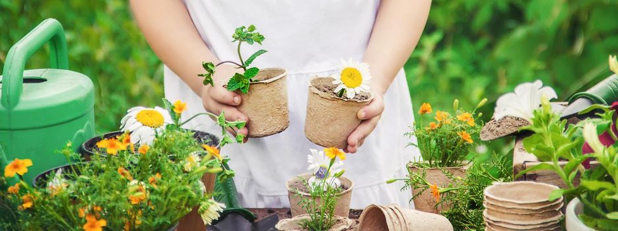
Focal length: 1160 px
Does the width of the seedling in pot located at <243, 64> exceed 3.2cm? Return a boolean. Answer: true
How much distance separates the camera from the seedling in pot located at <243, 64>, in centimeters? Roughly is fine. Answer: 140cm
